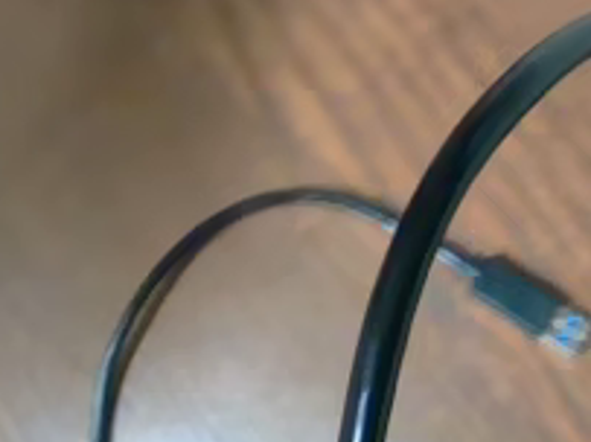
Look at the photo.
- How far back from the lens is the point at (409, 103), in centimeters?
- Around 32.7 cm.
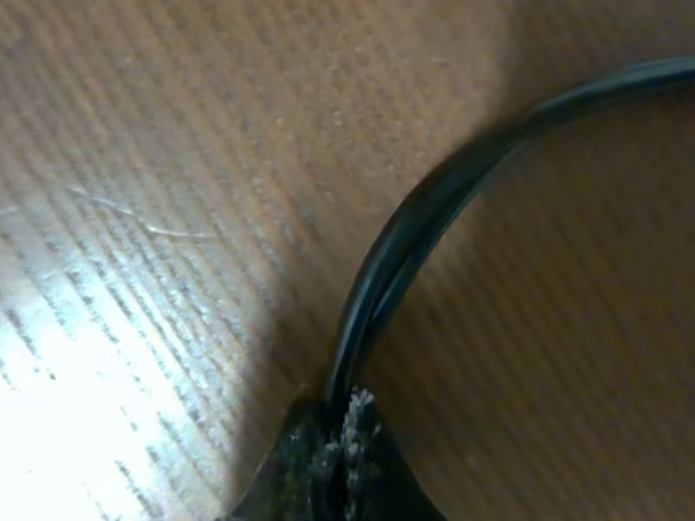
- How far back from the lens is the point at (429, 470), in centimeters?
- Around 10.0 cm.
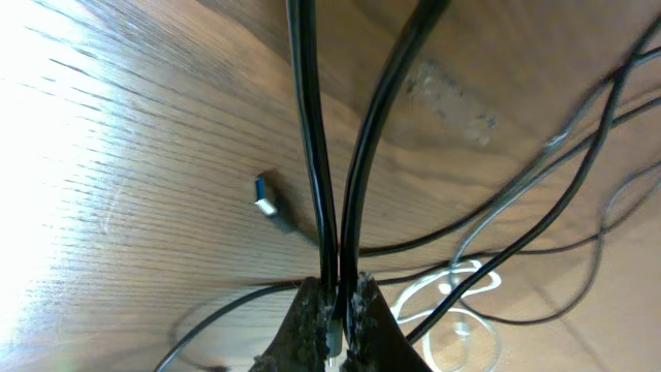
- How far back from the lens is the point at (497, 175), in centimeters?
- Around 22.2 cm.
